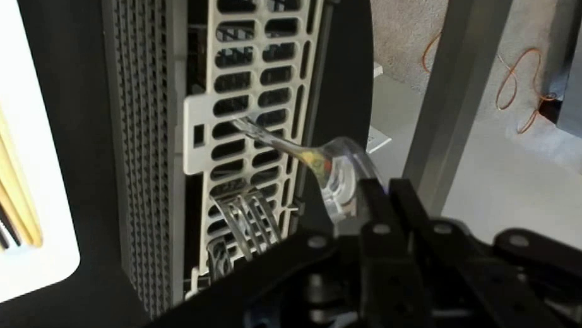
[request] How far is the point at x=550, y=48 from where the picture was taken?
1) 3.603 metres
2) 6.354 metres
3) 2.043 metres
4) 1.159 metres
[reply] 3
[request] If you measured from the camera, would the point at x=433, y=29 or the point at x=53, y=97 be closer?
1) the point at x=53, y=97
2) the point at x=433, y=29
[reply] 1
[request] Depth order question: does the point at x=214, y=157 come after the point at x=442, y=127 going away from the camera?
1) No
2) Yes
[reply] 2
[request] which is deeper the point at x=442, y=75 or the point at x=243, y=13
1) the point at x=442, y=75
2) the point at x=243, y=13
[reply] 2
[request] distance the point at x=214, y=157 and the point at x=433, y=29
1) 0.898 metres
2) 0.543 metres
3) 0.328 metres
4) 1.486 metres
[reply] 4
